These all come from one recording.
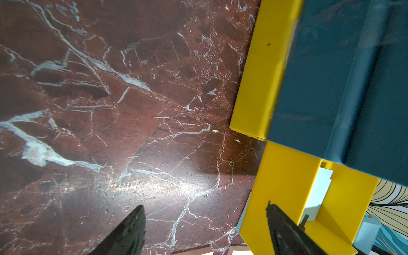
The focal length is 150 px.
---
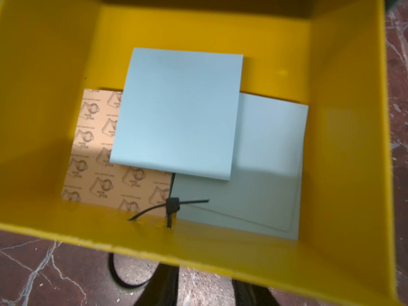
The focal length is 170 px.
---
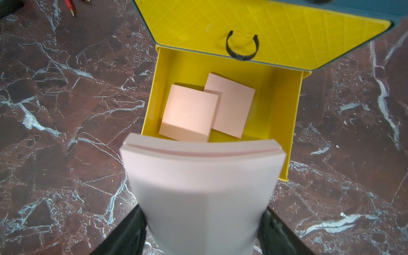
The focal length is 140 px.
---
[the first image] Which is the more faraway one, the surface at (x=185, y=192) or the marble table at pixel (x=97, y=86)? the surface at (x=185, y=192)
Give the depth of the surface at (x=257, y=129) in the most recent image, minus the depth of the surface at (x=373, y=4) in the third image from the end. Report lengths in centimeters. 12.5 cm
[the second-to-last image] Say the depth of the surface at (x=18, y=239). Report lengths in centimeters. approx. 20.5 cm
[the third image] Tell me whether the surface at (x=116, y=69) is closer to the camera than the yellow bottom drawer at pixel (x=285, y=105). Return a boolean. false
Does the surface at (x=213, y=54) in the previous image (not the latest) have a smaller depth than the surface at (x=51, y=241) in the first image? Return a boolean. true
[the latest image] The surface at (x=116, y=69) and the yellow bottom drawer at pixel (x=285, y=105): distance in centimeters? approx. 27.5 cm
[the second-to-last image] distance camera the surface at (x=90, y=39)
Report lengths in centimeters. approx. 16.0 cm
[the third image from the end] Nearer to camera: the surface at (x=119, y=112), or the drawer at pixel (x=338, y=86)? the drawer at pixel (x=338, y=86)
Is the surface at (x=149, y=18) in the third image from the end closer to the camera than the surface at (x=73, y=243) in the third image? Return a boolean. true
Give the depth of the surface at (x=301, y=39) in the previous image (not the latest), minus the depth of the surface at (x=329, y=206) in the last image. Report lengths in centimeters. -7.4 cm
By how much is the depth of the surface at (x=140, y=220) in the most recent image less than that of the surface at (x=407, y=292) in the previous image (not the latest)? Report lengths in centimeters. 8.1 cm
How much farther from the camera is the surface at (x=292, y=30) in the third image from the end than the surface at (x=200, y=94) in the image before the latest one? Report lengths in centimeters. 3.3 cm
